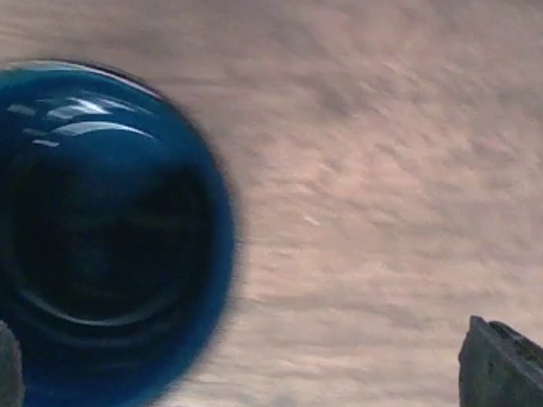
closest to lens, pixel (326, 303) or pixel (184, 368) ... pixel (184, 368)
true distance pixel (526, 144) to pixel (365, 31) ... 7.7 cm
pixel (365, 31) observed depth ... 23.5 cm
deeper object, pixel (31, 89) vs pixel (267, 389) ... pixel (267, 389)
